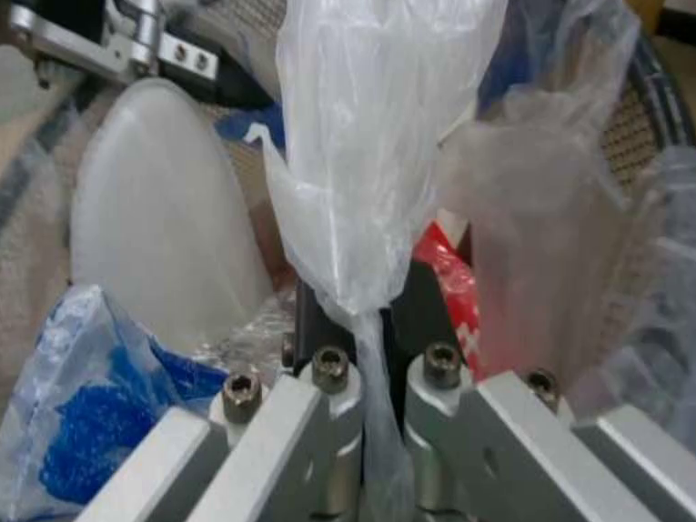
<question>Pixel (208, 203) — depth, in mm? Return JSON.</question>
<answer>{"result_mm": 204}</answer>
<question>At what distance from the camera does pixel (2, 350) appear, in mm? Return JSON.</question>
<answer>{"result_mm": 145}</answer>
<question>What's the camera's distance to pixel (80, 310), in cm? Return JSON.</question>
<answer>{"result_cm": 11}</answer>
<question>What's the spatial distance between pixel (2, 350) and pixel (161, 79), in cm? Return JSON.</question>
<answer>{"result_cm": 10}</answer>
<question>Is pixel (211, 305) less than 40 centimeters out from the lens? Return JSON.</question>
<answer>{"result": true}</answer>
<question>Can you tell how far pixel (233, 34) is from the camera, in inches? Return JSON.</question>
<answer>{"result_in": 9}</answer>
